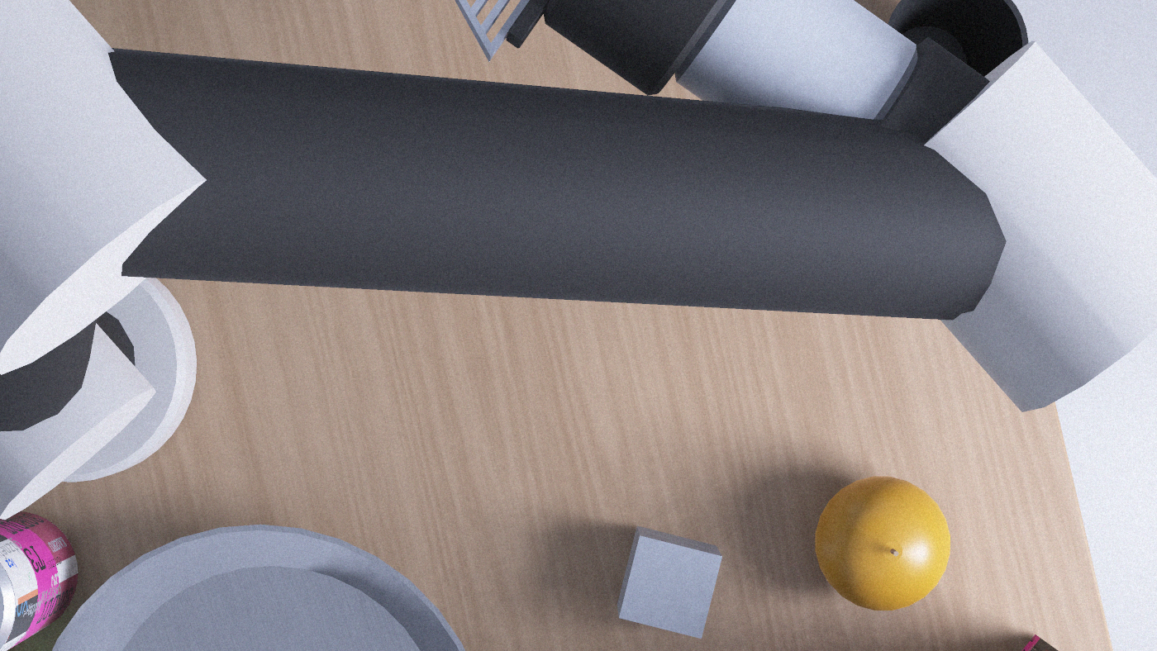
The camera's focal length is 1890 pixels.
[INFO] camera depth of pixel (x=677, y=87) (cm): 101.7
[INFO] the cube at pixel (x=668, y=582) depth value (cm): 97.6
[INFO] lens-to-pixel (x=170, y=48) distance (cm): 101.7
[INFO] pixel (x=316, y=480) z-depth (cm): 101.9
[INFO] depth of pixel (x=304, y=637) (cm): 101.6
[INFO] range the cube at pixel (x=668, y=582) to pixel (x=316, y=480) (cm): 19.9
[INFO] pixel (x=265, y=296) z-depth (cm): 101.8
